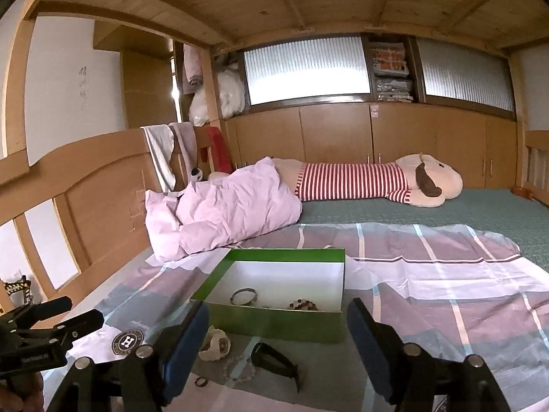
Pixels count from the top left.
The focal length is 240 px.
the box at (284, 276) or the striped plush toy at (415, 180) in front: The box.
true width of the box at (284, 276): 30 cm.
true distance the box at (284, 276) to the wooden headboard at (96, 180): 62 cm.
the wooden headboard at (96, 180) distance from lens: 55 cm.
